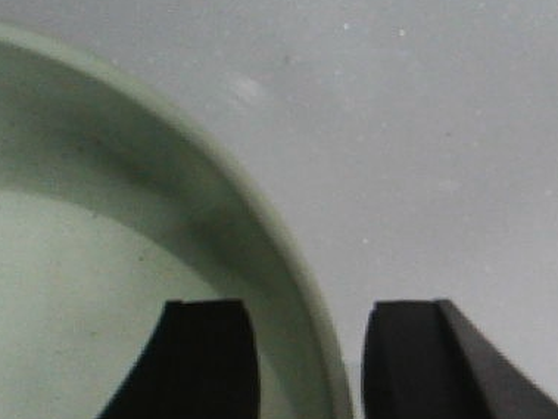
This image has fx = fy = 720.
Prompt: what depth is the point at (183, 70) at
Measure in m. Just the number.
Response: 0.16

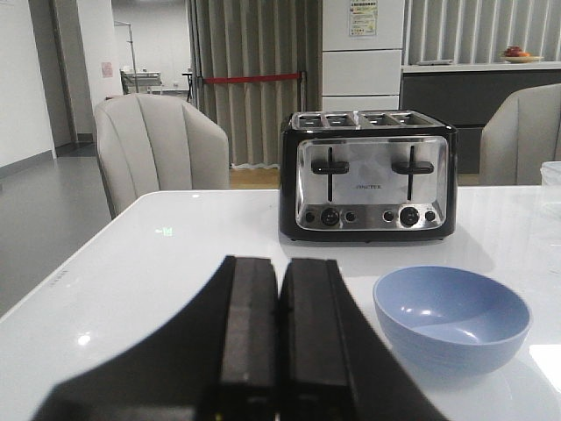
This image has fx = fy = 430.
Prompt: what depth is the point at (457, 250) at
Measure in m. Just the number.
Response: 0.63

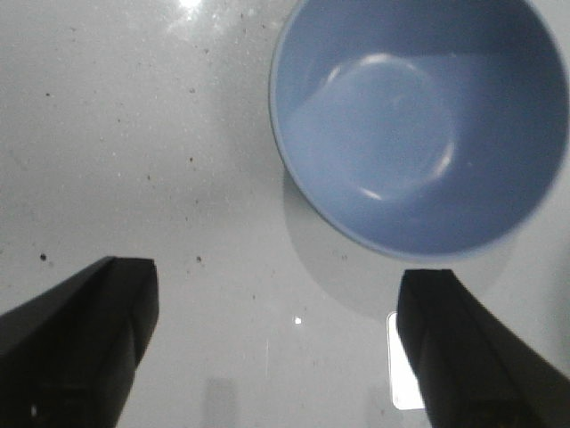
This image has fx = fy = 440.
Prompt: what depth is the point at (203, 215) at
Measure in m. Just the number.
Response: 0.23

